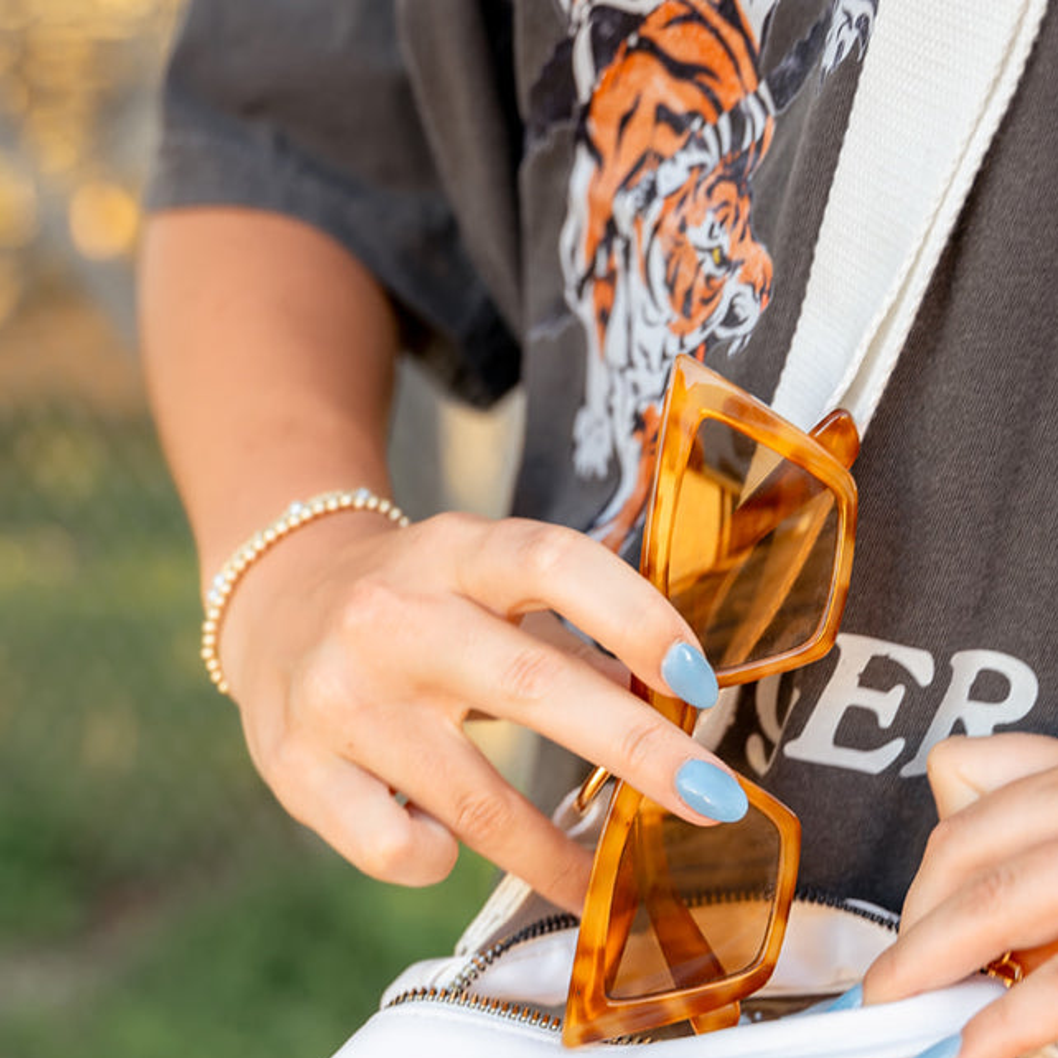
Need the orange tinted lens at pixel 750,549's length. Report lengths in cm. Digits only.
5.0
What's your best estimate of how long the tortoiseshell sunglasses is in cm? Digits only.
13.4
